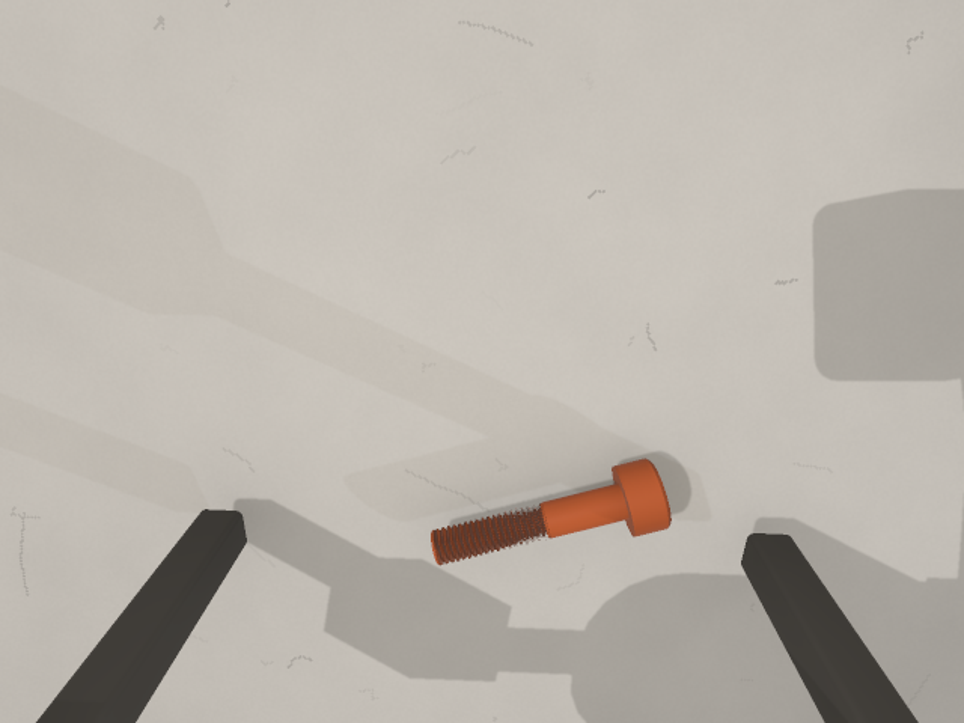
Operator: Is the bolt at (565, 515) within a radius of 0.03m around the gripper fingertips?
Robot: Yes.
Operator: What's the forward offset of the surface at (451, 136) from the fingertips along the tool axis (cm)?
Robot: 3cm.
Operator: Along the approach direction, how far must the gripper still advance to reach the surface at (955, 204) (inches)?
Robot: 1in.
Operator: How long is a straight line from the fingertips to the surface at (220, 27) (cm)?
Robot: 12cm.
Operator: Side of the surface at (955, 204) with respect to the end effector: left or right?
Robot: Right.
